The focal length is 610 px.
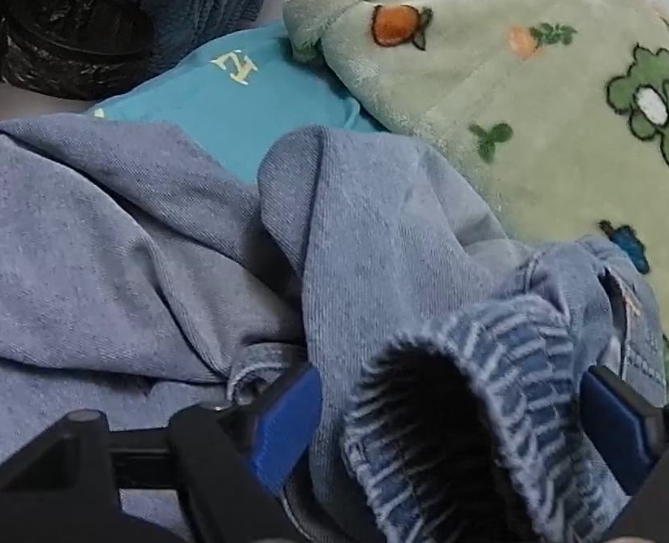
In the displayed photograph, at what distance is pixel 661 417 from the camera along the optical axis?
9.8cm

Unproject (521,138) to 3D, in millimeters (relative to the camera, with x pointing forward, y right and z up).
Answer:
(497, 160, 116)

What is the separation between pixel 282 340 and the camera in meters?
0.213

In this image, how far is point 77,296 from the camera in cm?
19.3

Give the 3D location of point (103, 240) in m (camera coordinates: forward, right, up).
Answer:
(0.203, -0.082, 0.010)

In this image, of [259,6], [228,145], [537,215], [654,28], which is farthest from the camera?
[259,6]

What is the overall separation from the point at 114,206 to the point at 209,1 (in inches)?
27.33

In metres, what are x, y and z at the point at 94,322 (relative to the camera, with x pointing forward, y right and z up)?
(0.192, -0.081, -0.018)

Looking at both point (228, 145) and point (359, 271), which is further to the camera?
point (228, 145)

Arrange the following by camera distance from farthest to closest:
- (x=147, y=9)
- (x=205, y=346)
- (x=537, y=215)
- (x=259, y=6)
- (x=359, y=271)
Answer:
(x=259, y=6) → (x=147, y=9) → (x=537, y=215) → (x=205, y=346) → (x=359, y=271)

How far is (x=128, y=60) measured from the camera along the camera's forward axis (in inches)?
26.30

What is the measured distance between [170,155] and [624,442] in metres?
0.201

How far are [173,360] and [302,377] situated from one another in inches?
3.28

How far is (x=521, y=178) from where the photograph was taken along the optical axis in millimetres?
488

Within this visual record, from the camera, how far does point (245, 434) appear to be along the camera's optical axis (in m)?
0.107

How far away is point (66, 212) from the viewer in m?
0.205

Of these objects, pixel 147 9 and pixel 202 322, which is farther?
pixel 147 9

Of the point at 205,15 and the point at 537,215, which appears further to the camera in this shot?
the point at 205,15

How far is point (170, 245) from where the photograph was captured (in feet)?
0.744

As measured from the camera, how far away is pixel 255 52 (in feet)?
1.711

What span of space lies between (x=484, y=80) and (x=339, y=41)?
0.135 metres

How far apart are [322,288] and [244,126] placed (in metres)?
0.290
